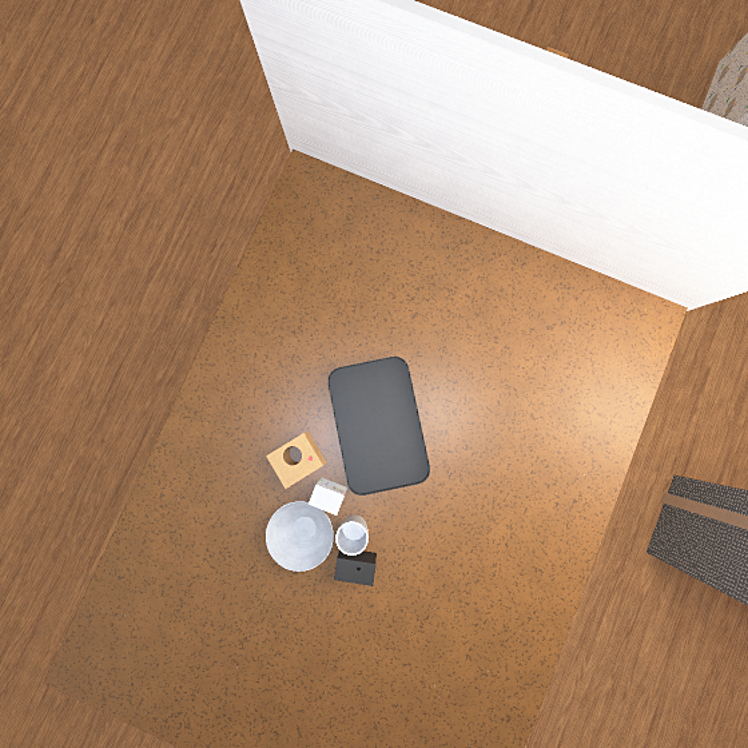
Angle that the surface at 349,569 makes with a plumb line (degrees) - 89°
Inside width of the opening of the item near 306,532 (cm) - 15 cm
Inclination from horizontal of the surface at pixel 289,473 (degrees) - 0°
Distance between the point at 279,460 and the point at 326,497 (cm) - 14 cm
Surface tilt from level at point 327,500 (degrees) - 0°
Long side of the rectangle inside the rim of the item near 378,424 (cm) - 32 cm
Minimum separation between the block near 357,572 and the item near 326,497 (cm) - 10 cm
